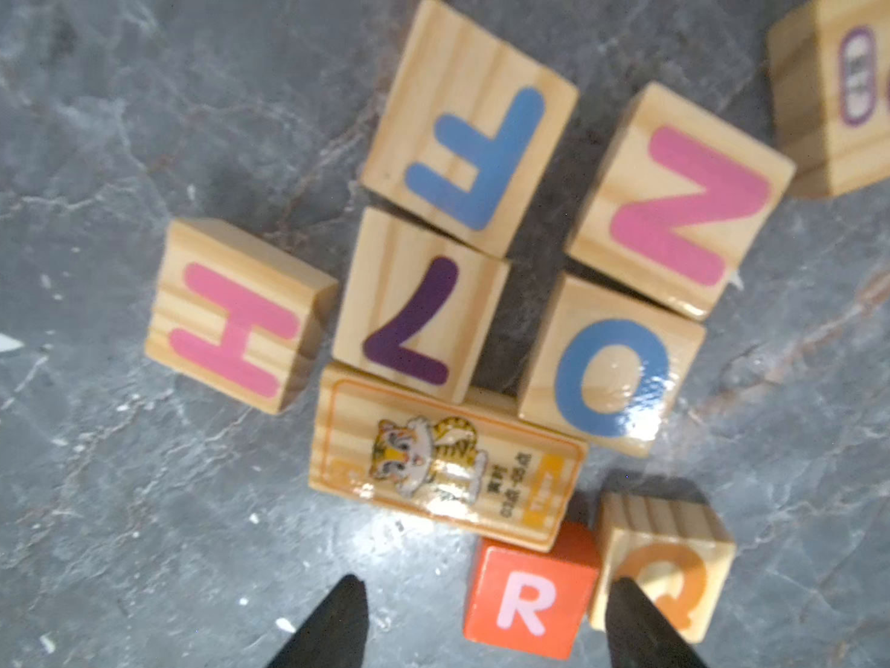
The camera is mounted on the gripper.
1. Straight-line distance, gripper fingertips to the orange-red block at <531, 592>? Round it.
~1 cm
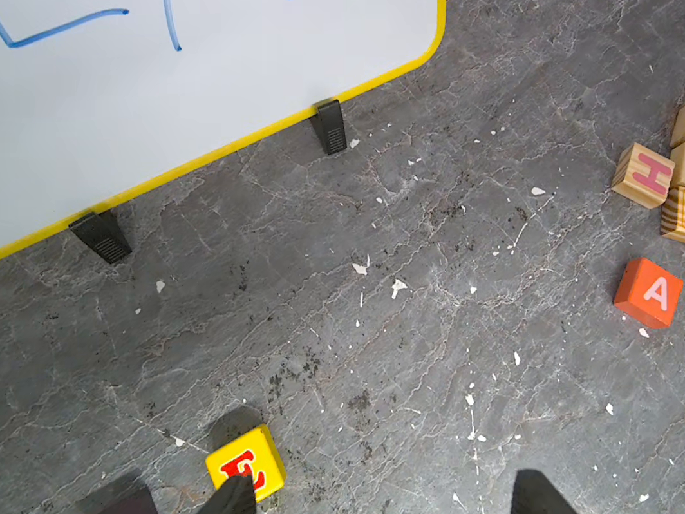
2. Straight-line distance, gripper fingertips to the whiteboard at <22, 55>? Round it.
~20 cm
